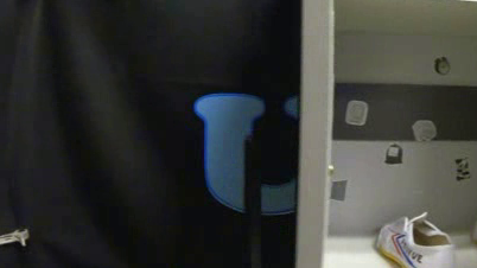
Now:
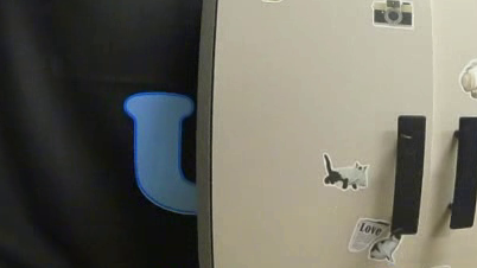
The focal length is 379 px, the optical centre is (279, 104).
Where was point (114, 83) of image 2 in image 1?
[183, 85]
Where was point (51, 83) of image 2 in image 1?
[117, 85]
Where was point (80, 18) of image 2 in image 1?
[144, 19]
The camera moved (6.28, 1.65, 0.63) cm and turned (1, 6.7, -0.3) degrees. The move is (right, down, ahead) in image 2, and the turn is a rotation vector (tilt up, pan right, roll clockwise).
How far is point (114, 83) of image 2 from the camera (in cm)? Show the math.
Match in image 1: (183, 85)
Lens distortion: too large to triangulate
Depth by eye ≈ 84.6 cm
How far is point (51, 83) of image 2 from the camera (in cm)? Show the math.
Match in image 1: (117, 85)
Lens distortion: too large to triangulate
Depth by eye ≈ 81.5 cm
